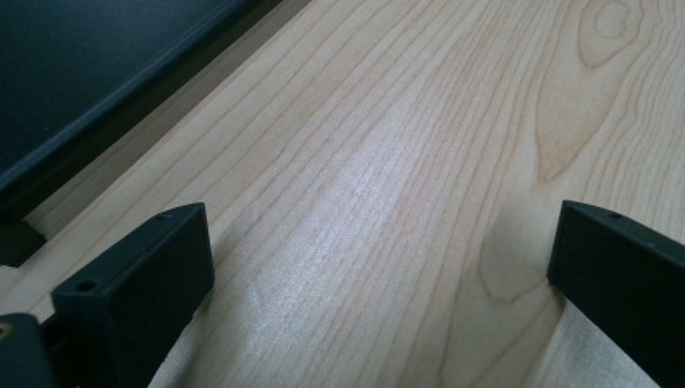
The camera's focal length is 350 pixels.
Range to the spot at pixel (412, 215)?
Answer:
Roughly 12.2 centimetres.
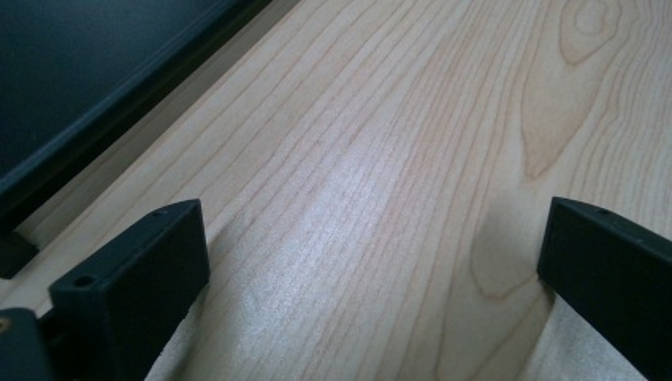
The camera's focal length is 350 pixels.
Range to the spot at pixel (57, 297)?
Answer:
Roughly 5.3 centimetres.
